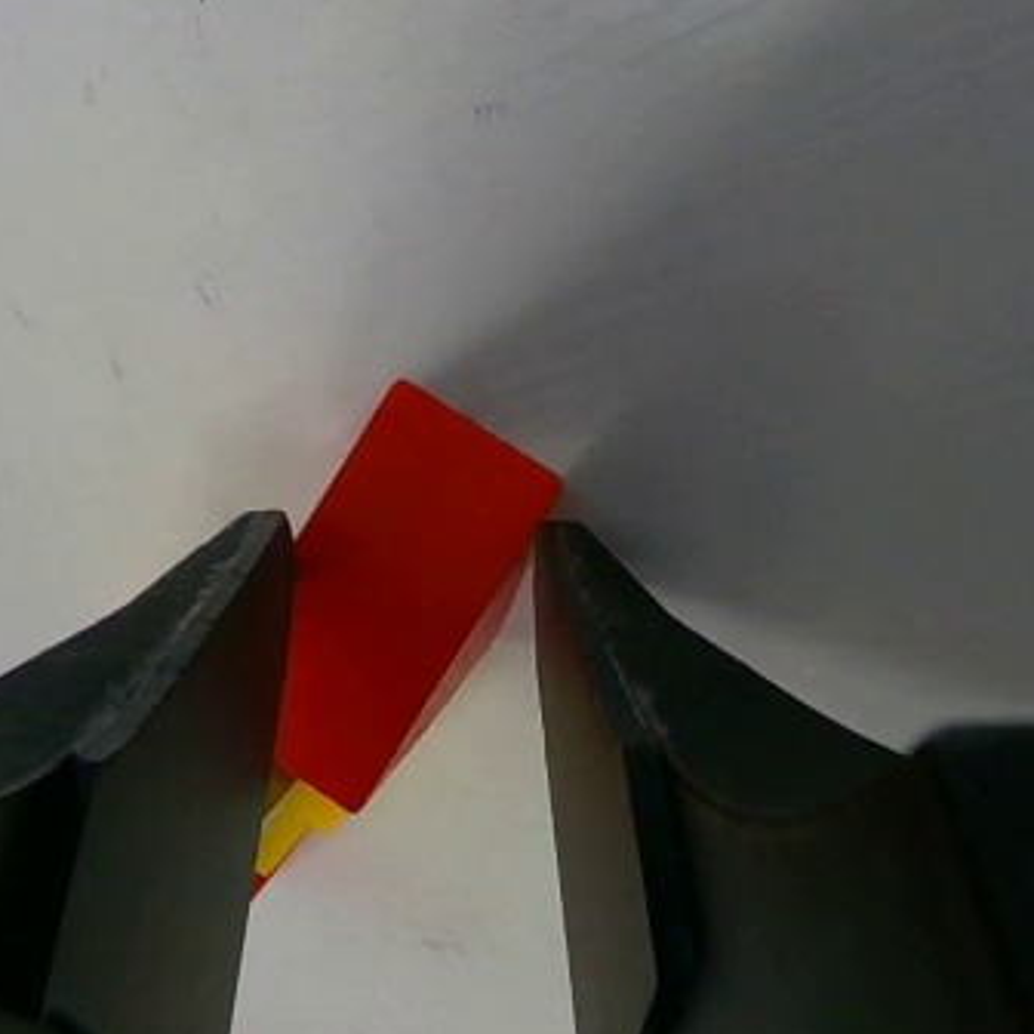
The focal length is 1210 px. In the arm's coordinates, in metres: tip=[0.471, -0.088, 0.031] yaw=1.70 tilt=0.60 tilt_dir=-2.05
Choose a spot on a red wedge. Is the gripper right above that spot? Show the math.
Red wedge: at (401, 586)
Spot straight below the gripper: (413, 541)
Gap right in the picture ≈ 0.000 m
Gap up in the picture ≈ -0.004 m
Picture right, in the arm's axes = (cos(yaw), sin(yaw)) = (cos(1.70), sin(1.70)) = (-0.129, 0.992)
Picture up, in the arm's axes = (-sin(yaw), cos(yaw)) = (-0.992, -0.129)
Move = gap right × picture right + gap up × picture up = 0.000 × (-0.129, 0.992) + (-0.004) × (-0.992, -0.129) = (0.004, 0.001) m
Target = tip + move = (0.471, -0.088) + (0.004, 0.001) = (0.475, -0.087) m
Distance to move = √(0.004² + 0.001²) = 0.004 m
Lined up (within 0.02 m)? 0.004 < 0.02, so yes
